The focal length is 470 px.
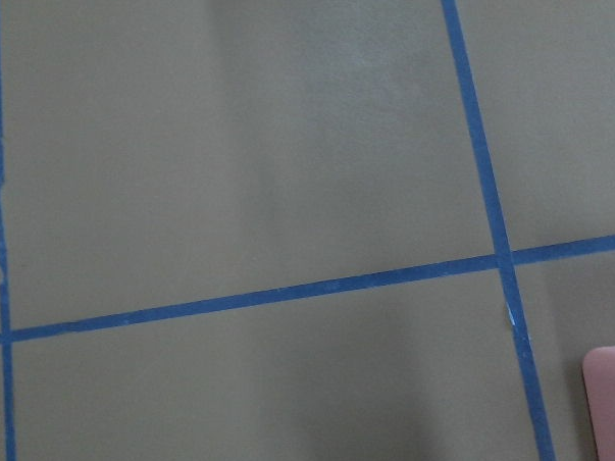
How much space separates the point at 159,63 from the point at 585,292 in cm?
36.9

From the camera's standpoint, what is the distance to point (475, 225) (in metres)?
0.331

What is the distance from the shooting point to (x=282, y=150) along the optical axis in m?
0.367

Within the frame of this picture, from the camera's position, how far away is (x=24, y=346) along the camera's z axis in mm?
390

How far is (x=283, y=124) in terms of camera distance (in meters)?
0.369

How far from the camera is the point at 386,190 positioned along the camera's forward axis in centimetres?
34.6

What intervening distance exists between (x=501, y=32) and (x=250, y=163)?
0.691 feet

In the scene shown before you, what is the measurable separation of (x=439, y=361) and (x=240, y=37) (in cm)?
29.5

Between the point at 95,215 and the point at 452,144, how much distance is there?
0.290 metres

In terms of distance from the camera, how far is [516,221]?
32.6 cm

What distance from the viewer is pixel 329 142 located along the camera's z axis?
36.0 cm

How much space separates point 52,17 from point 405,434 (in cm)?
46.0

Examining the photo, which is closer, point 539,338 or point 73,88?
point 539,338

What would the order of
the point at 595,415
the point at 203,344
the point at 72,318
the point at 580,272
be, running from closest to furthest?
1. the point at 595,415
2. the point at 580,272
3. the point at 203,344
4. the point at 72,318

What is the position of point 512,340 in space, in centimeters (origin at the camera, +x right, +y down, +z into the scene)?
(13.8, 7.4, 31.7)

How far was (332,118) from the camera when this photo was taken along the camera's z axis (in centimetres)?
36.1

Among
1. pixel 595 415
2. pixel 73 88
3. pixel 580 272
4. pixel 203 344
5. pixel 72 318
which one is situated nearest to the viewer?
pixel 595 415

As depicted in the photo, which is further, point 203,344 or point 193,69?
point 193,69

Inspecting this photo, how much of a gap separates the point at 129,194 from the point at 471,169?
0.269 metres

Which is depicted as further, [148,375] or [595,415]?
[148,375]

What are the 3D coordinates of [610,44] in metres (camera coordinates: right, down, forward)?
(0.212, -0.131, 0.328)

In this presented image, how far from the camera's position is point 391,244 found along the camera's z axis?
0.341m

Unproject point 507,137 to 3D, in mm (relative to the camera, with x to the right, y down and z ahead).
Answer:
(142, -66, 334)
